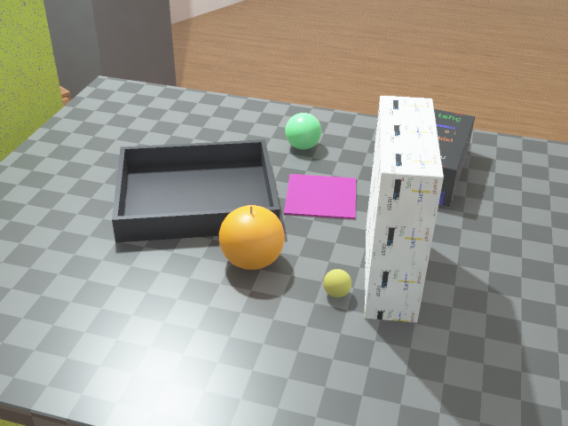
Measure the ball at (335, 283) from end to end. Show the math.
Physical size ≈ 3.2 cm
Edge pixels: (323, 283), (351, 283)
Size in the image = 351 − 323 = 28 px
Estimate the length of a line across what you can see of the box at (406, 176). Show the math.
Physical size ≈ 25.7 cm
Edge pixels: (392, 320), (415, 97)
Size in the image = √((415 − 392)² + (320 − 97)²) = 224 px
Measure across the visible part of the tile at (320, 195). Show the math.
Physical size ≈ 9.7 cm
Edge pixels: (287, 194), (355, 198)
Size in the image = √((355 − 287)² + (198 − 194)²) = 68 px
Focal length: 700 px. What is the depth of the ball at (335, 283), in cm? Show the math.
Distance from the camera = focal length × physical size / size in the image = 700 × 3.2 / 28 = 80.0 cm
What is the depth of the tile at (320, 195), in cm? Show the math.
Distance from the camera = focal length × physical size / size in the image = 700 × 9.7 / 68 = 99.9 cm
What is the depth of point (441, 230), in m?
0.938
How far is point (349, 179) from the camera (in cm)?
102.7
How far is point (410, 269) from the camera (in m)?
0.752
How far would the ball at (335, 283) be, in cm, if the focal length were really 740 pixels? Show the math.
Distance from the camera = focal length × physical size / size in the image = 740 × 3.2 / 28 = 84.6 cm
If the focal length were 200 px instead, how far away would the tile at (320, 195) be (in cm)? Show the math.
Distance from the camera = focal length × physical size / size in the image = 200 × 9.7 / 68 = 28.5 cm
